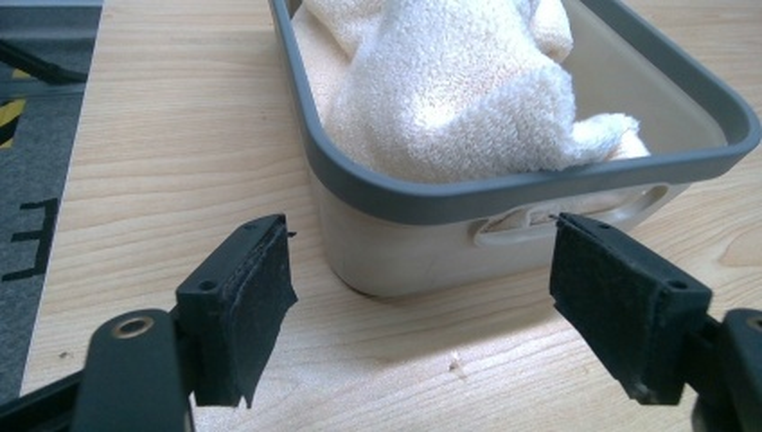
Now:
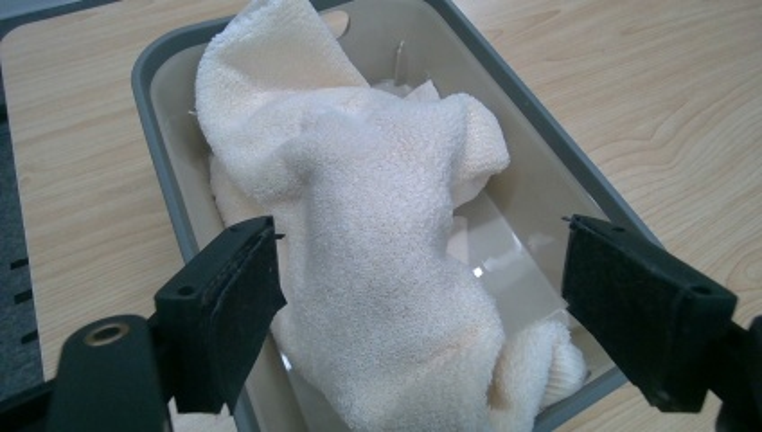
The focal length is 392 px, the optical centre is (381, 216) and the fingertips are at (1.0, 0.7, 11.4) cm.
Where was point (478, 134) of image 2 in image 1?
[547, 7]
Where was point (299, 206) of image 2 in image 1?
[377, 17]
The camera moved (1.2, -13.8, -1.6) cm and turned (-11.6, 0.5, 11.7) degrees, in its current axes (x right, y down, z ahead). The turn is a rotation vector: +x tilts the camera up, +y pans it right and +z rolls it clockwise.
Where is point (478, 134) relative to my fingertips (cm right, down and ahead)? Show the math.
Match in image 1: (547, 7)
Lens distortion: small
Without the rotation = (547, 7) rotated by (11.6, -0.5, -11.7) degrees = (507, -144)
Parallax in y = -144 - 134 = -278 px
Pixels from centre = -144 - 216 = -360 px
Depth = (focal length × move down - pixels from centre × move ahead) / parallax = (392 × (-13.8) - (-360) × (-1.6)) / (-278) = (-5409.6 - 576) / (-278) = -5985.6 / (-278) = 21.5 cm
Right of the camera = (x - centre x) × depth / focal length = (478 - 381) × 21.5 / 392 = 5.3 cm
Down from the camera = (y - centre y) × depth / focal length = (134 - 216) × 21.5 / 392 = -4.5 cm
Offset = (right, down, depth) - fingertips = (5.3, -4.5, 21.5) - (1.0, 0.7, 11.4) = (4.3, -5.2, 10.1) cm
Between the fingers? no
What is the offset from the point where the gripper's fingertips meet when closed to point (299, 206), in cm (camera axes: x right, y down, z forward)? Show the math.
Match in image 1: (377, 17)
Lens distortion: small
Without the rotation = (377, 17) rotated by (11.6, -0.5, -11.7) degrees = (318, -89)
Parallax in y = -89 - 206 = -295 px
Pixels from centre = -89 - 216 = -305 px
Depth = (focal length × move down - pixels from centre × move ahead) / parallax = (392 × (-13.8) - (-305) × (-1.6)) / (-295) = (-5409.6 - 488) / (-295) = -5897.6 / (-295) = 20.0 cm
Right of the camera = (x - centre x) × depth / focal length = (299 - 381) × 20.0 / 392 = -4.2 cm
Down from the camera = (y - centre y) × depth / focal length = (206 - 216) × 20.0 / 392 = -0.5 cm
Offset = (right, down, depth) - fingertips = (-4.2, -0.5, 20.0) - (1.0, 0.7, 11.4) = (-5.2, -1.2, 8.6) cm
Between the fingers? no
